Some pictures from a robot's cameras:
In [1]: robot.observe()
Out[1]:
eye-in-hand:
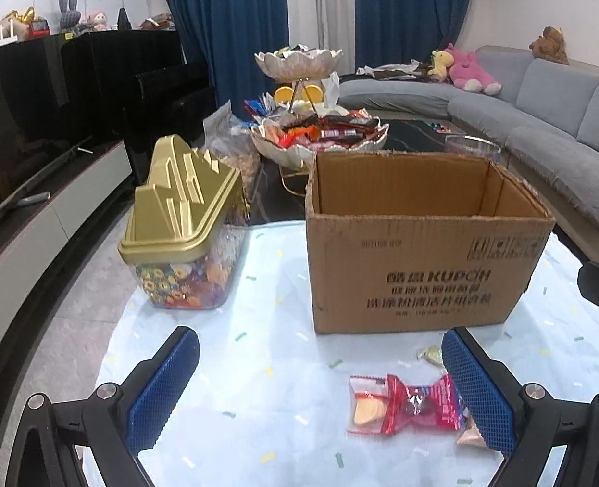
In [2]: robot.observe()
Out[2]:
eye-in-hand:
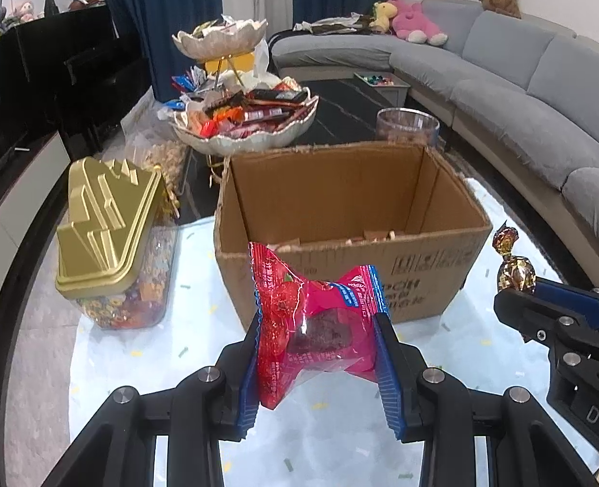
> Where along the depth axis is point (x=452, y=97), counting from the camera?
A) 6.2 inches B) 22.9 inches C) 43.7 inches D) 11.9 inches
C)
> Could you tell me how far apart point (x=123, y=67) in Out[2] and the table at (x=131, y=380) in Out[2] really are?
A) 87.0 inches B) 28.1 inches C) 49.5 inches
A)
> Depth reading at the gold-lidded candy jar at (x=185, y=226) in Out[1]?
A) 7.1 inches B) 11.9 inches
B)
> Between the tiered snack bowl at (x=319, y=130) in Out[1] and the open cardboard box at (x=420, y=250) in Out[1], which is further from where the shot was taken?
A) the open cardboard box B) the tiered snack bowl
B)
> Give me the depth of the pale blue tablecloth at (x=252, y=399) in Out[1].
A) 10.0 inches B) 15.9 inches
A)
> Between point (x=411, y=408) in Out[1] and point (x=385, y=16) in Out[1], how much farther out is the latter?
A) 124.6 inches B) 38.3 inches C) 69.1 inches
C)
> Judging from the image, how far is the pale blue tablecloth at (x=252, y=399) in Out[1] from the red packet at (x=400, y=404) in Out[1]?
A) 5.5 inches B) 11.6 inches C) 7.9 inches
A)
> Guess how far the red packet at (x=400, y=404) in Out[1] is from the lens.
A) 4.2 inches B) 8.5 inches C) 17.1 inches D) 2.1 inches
B)
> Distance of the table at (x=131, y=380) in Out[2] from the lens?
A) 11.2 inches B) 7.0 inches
A)
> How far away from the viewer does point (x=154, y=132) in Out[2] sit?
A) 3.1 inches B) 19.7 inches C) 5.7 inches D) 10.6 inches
B)
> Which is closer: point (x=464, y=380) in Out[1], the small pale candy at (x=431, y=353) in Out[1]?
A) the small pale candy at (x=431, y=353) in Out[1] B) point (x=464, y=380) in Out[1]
B)
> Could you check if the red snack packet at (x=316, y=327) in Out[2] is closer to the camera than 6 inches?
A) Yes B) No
A)
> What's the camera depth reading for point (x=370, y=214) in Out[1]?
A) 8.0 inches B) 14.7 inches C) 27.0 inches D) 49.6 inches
B)
